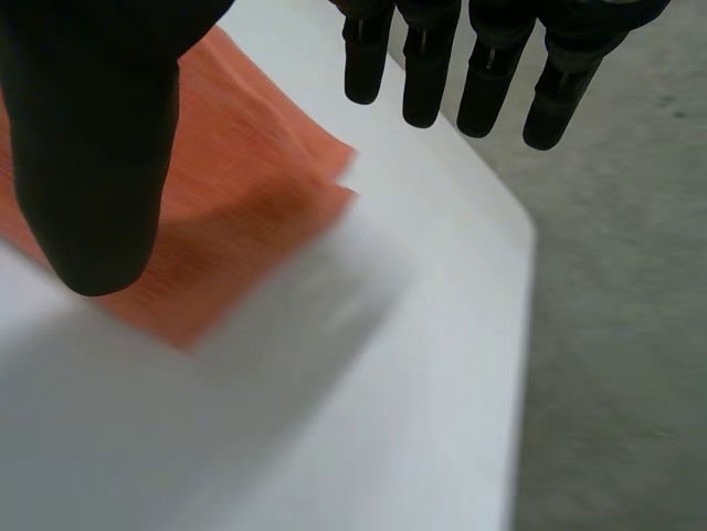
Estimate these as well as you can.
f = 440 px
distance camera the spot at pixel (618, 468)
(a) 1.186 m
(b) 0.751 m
b
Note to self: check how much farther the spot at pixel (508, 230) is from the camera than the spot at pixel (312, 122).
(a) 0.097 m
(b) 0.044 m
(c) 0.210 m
c
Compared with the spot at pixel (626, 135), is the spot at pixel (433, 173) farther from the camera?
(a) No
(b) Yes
a
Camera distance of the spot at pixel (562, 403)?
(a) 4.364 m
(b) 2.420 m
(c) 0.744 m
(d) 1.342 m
c
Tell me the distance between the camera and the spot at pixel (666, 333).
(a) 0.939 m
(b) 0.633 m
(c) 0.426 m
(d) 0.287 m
b
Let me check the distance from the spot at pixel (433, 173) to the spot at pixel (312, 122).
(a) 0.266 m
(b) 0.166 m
b
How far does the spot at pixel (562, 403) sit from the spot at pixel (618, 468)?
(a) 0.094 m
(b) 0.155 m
b
